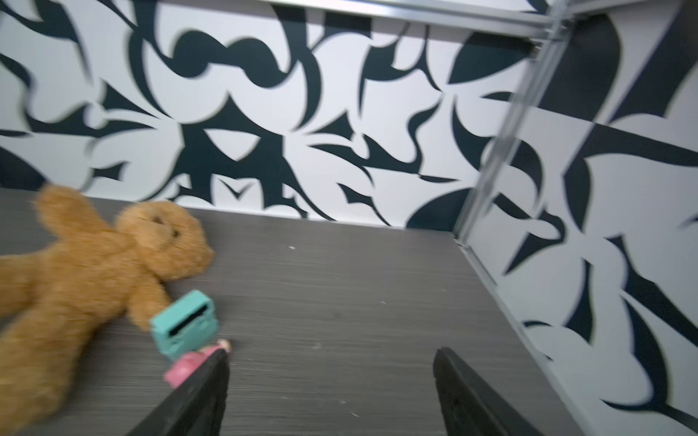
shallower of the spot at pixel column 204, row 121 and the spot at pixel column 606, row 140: The spot at pixel column 606, row 140.
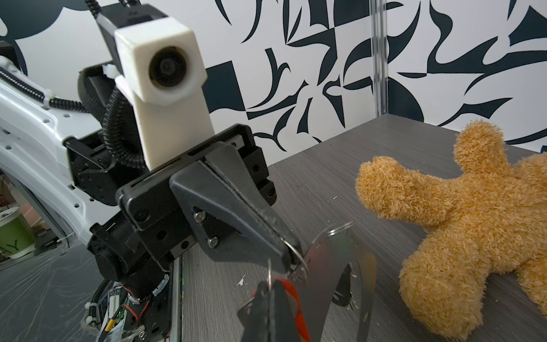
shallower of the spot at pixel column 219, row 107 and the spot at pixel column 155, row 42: The spot at pixel column 155, row 42.
